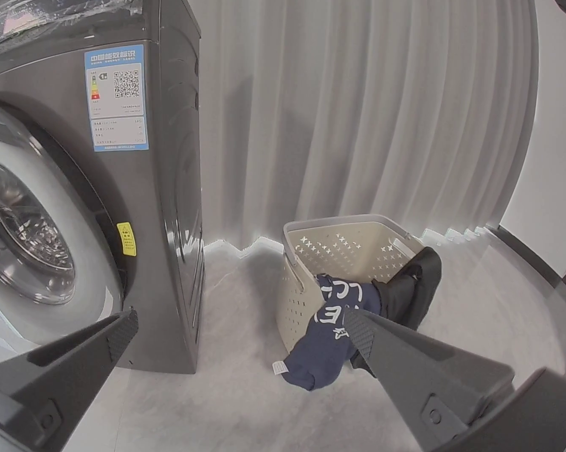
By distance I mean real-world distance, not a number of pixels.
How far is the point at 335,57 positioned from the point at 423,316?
850 millimetres

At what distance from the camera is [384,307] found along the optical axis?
44.4 centimetres

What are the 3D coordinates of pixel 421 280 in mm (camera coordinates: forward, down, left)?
(492, 133, -330)

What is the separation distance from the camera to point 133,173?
0.204 m

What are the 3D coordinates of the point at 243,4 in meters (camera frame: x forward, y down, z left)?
(0.487, -0.700, 0.087)

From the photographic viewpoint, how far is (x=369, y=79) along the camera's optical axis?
2.286 ft

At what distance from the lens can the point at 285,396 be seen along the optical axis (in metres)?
0.524

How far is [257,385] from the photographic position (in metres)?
0.540

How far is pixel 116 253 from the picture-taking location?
0.810ft

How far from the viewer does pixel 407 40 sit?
2.141 ft

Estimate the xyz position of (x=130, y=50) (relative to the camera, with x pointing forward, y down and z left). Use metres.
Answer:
(0.136, -0.167, 0.138)

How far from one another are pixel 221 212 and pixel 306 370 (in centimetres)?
69.1

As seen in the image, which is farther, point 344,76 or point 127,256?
point 344,76

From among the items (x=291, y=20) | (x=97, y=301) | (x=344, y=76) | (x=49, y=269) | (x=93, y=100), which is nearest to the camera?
(x=93, y=100)

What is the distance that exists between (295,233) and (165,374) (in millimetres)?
536

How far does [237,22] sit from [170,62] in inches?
22.22

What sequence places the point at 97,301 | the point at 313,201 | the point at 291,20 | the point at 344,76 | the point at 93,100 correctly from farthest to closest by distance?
1. the point at 313,201
2. the point at 344,76
3. the point at 291,20
4. the point at 97,301
5. the point at 93,100

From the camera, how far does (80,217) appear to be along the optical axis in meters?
0.175

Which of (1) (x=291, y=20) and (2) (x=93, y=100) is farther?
(1) (x=291, y=20)

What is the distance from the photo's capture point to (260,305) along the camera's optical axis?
77.6 centimetres

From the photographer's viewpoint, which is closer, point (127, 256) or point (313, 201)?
point (127, 256)

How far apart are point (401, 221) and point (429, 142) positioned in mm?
412

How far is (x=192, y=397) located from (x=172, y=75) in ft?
2.301
